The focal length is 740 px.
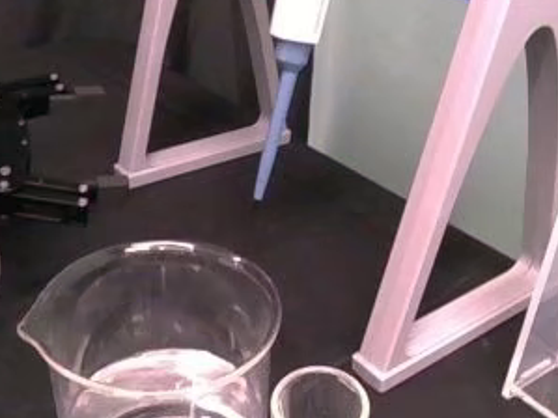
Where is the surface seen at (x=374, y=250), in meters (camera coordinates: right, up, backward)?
(0.068, -0.031, -0.528)

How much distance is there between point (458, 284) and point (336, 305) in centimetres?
8.9

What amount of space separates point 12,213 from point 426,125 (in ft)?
2.092

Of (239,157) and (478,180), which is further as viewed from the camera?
(478,180)

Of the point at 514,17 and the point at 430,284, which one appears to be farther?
the point at 430,284

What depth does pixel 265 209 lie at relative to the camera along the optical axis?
56.9 cm

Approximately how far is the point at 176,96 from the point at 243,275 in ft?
1.528

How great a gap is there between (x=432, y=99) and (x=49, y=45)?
46.0 cm

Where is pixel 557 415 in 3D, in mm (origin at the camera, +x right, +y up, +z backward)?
(149, -111, -393)

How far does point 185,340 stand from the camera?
0.338m

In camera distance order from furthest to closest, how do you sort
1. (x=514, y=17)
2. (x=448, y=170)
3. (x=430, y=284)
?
(x=430, y=284), (x=448, y=170), (x=514, y=17)

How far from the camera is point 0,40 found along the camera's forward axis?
0.831 meters

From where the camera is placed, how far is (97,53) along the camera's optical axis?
0.841m

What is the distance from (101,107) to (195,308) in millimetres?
438

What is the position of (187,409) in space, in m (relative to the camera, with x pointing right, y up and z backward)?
(-0.032, -0.071, -0.256)

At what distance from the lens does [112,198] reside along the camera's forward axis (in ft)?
1.864

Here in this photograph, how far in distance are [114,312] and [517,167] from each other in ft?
2.096

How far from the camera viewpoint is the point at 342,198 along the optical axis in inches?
23.18

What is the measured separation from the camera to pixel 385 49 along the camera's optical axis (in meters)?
0.947

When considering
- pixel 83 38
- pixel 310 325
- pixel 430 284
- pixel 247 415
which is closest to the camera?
pixel 247 415

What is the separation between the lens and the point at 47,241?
1.686ft

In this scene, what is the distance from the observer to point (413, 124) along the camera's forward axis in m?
0.950

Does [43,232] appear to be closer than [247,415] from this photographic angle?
No
